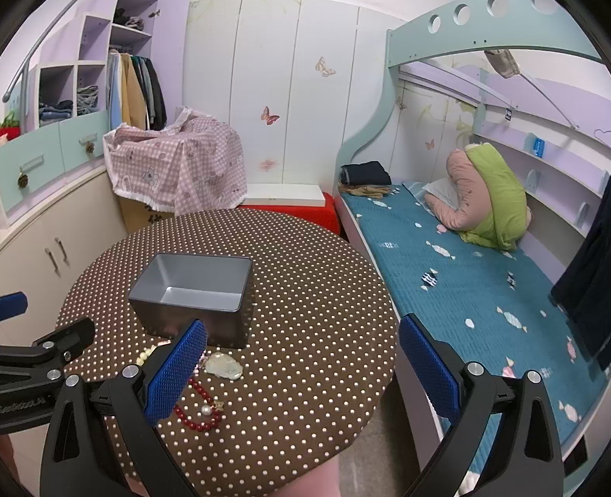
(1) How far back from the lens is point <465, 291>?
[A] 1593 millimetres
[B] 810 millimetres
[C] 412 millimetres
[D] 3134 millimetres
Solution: B
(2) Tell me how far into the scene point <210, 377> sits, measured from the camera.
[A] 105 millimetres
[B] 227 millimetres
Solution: B
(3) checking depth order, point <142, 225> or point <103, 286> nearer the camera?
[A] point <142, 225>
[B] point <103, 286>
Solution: B
